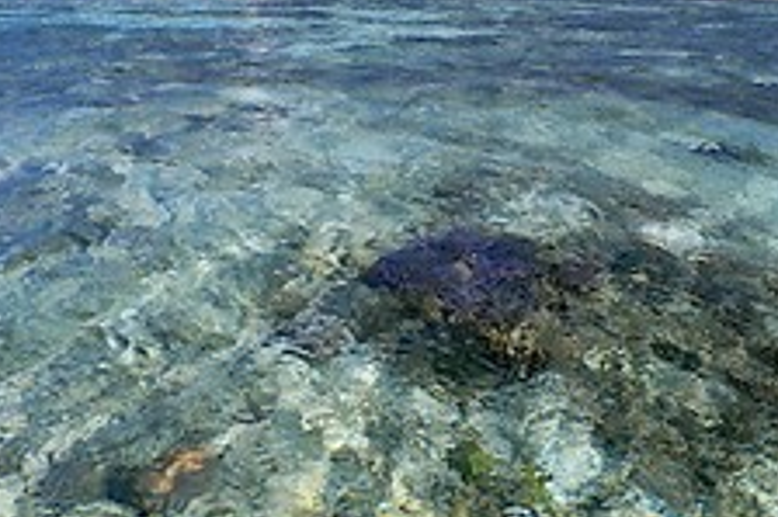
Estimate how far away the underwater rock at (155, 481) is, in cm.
289.5
